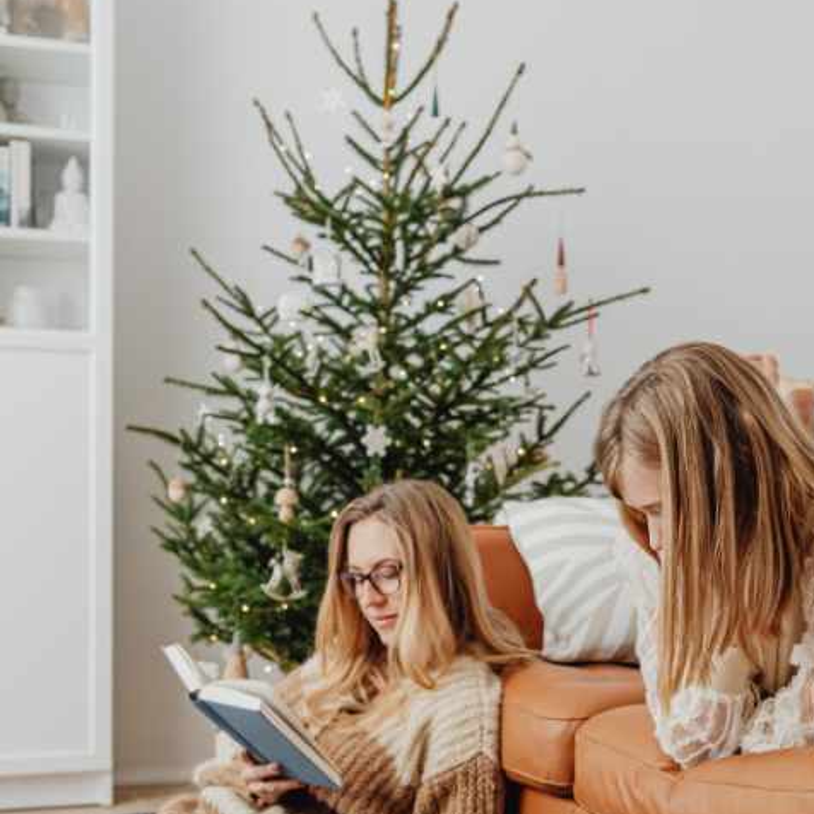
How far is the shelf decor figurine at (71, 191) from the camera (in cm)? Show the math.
Edges: (75, 155), (61, 235)
Actual size ≈ 19.7 cm
Size in the image = √((75 - 61)² + (235 - 155)²) = 81 px
Focal length ≈ 1570 px
Distance from the camera = focal length · actual size / size in the image = 1570 · 19.7 / 81 = 381.8 cm
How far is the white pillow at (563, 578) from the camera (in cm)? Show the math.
Edges: (552, 496), (609, 662)
Actual size ≈ 31.7 cm
Size in the image = √((609 - 552)² + (662 - 496)²) = 176 px
Distance from the camera = focal length · actual size / size in the image = 1570 · 31.7 / 176 = 282.8 cm
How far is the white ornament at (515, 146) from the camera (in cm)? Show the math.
Edges: (509, 127), (526, 172)
Actual size ≈ 11.5 cm
Size in the image = √((526 - 509)² + (172 - 127)²) = 48 px
Distance from the camera = focal length · actual size / size in the image = 1570 · 11.5 / 48 = 376.1 cm
